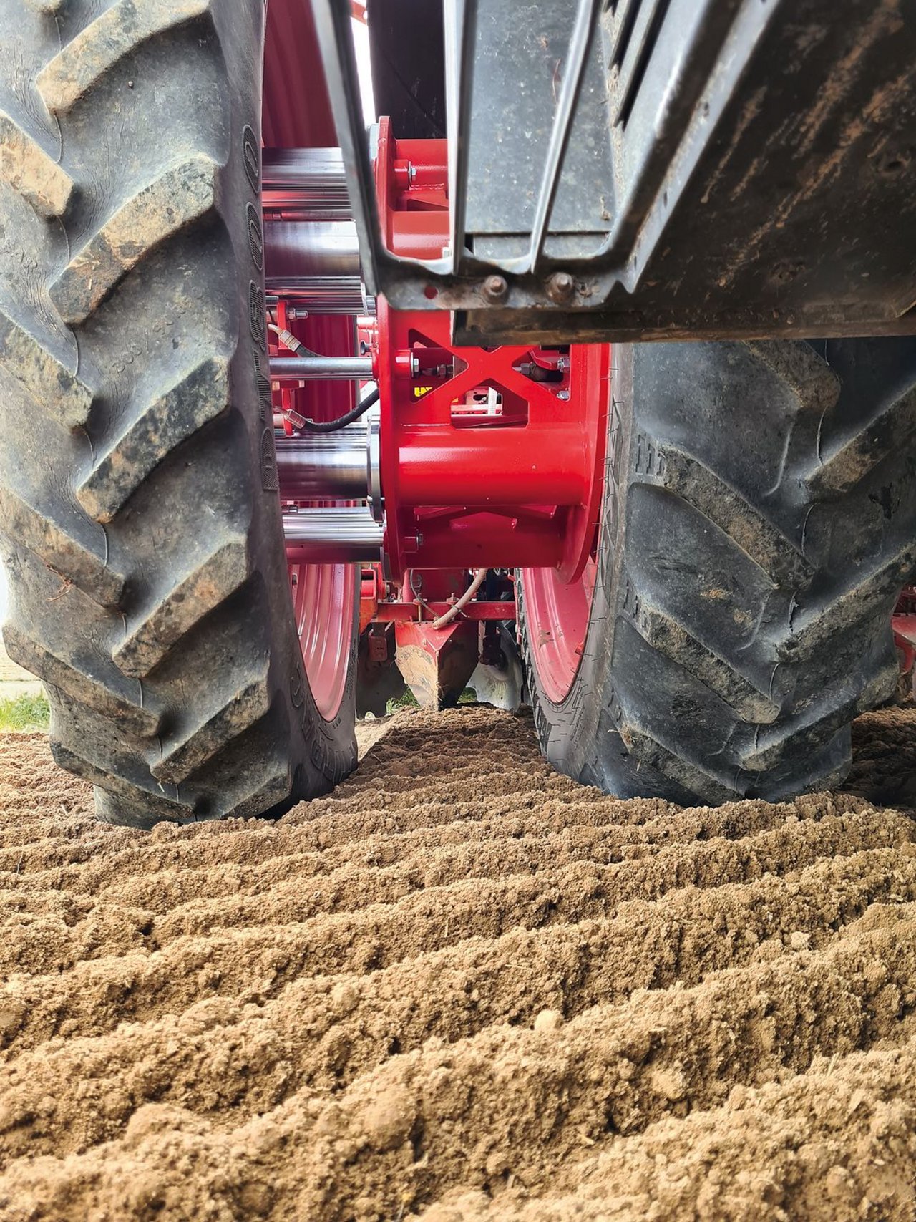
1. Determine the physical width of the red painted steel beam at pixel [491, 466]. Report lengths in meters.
0.109 meters
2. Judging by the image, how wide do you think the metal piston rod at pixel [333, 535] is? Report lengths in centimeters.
8.5 centimeters
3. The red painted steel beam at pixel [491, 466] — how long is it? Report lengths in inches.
10.4 inches
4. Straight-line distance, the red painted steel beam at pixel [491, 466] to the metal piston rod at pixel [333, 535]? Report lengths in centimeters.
27.3 centimeters
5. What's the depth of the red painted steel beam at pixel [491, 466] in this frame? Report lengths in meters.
1.624 meters
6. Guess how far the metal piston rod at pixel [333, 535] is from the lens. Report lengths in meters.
1.721 meters
